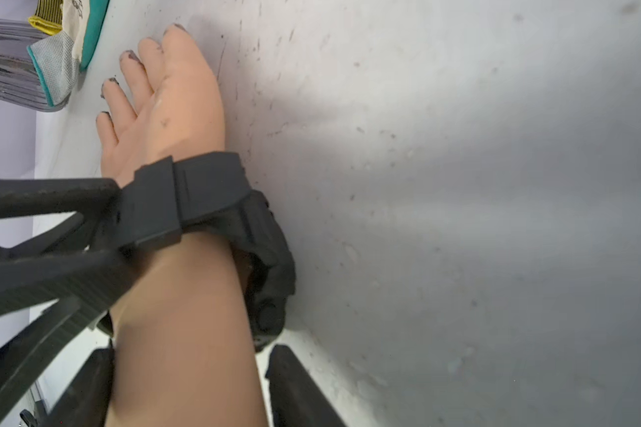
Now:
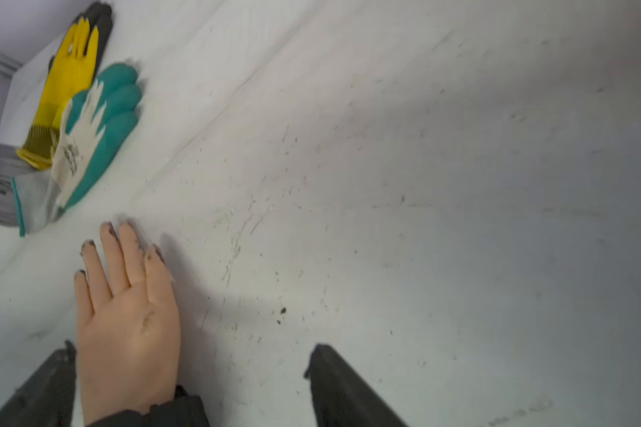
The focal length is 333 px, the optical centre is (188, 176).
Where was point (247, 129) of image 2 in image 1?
out of view
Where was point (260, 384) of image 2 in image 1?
[298, 93]
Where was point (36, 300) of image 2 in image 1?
[79, 170]
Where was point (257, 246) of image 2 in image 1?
out of view
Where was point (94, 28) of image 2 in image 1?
out of view
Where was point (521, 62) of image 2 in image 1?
out of view
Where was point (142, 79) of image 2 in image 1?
out of view
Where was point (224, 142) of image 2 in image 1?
out of view
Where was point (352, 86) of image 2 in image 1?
out of view
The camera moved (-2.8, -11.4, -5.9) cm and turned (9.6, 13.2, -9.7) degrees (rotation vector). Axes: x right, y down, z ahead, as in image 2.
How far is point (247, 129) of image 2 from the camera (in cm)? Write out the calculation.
Same point in image 1: out of view, so can't triangulate
Depth ≈ 24.5 cm
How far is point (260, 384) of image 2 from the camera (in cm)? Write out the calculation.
Same point in image 1: (298, 93)
Lens distortion: small, but non-square pixels can throw off triangulation
Depth ≈ 19.1 cm
